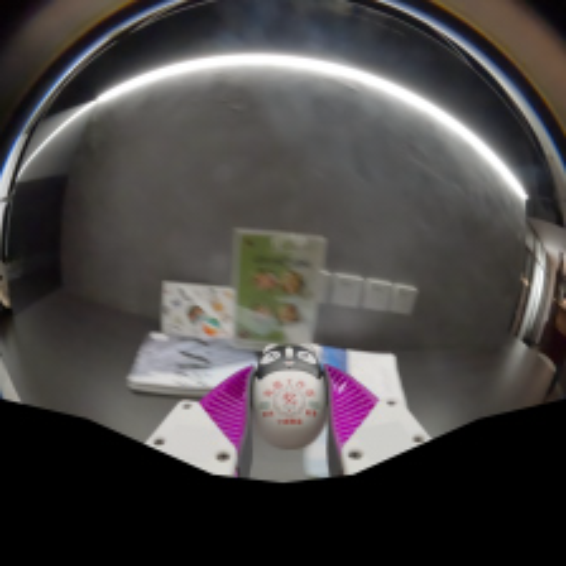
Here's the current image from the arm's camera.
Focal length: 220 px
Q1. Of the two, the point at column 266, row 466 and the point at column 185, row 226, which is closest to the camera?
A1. The point at column 266, row 466.

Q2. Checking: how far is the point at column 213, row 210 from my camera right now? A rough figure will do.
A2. 57 cm.

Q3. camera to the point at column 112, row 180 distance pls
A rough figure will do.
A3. 53 cm.

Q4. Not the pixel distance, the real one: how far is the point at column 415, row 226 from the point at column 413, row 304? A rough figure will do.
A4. 26 cm.

